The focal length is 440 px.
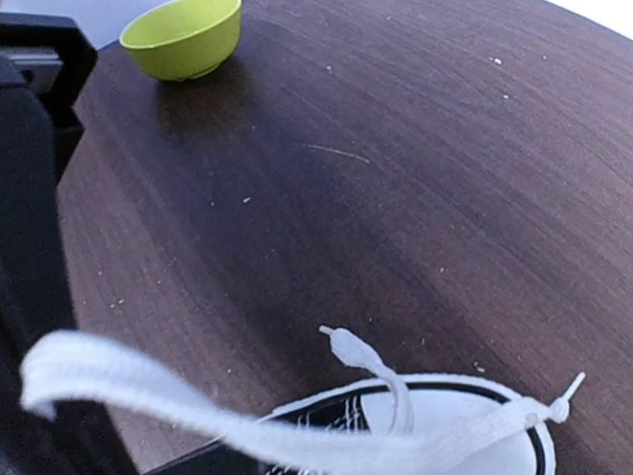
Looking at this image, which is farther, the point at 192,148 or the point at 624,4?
the point at 624,4

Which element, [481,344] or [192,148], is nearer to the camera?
[481,344]

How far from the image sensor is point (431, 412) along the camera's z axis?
0.439 ft

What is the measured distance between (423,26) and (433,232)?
0.254 m

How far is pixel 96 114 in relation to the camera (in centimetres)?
36.0

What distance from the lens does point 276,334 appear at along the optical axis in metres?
0.202

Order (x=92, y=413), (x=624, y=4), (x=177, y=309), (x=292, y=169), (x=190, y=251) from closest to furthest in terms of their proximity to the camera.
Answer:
(x=92, y=413) < (x=177, y=309) < (x=190, y=251) < (x=292, y=169) < (x=624, y=4)

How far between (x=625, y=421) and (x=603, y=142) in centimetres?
19.1

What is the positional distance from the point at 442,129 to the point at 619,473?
227 millimetres

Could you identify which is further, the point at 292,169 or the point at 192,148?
the point at 192,148

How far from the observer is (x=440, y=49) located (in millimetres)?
345

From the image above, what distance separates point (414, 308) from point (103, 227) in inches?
7.86

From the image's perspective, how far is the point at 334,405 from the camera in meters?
0.148

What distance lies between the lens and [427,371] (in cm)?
18.0

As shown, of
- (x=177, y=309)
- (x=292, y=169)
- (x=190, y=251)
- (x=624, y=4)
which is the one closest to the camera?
(x=177, y=309)

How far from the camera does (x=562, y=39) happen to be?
0.344 meters

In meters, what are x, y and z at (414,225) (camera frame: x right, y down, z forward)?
(0.052, -0.006, 0.230)

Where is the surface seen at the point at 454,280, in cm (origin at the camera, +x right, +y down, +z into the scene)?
(6.7, 2.1, 20.6)

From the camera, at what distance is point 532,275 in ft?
0.656

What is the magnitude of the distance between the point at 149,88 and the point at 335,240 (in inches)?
10.05

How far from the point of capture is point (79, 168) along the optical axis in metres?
0.312

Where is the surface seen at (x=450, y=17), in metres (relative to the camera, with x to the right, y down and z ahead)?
(0.131, -0.220, 0.388)

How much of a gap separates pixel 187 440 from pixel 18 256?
148 millimetres
